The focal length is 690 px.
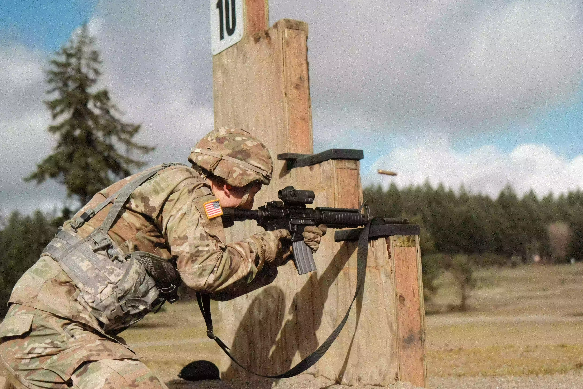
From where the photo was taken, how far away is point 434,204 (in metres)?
71.9

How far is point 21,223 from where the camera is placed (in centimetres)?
7551

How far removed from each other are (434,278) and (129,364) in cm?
2220

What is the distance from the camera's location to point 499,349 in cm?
870

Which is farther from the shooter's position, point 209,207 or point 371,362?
point 371,362

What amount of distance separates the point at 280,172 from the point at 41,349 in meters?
2.40

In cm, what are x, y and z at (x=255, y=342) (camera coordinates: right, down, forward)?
(-29, 120, 564)

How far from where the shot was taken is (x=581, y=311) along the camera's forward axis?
72.2 feet

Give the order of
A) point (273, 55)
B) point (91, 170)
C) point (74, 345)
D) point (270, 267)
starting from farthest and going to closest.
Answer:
1. point (91, 170)
2. point (273, 55)
3. point (270, 267)
4. point (74, 345)

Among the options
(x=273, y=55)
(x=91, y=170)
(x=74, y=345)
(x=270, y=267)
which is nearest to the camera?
(x=74, y=345)

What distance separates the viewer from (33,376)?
3.52 meters

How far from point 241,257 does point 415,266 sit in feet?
4.60

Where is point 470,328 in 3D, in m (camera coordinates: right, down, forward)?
(4.18, 3.13, 16.09)

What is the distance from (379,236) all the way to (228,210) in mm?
1107

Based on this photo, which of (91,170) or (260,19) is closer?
(260,19)

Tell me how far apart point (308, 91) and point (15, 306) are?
8.84ft

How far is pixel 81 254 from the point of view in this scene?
369cm

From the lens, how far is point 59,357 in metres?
3.49

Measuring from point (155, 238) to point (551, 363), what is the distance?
449 cm

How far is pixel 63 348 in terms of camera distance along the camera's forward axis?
352 cm

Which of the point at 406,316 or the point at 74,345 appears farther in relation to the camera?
the point at 406,316

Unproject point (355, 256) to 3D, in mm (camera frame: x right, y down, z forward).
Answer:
(445, 424, 4774)

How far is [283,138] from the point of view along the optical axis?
17.4 feet
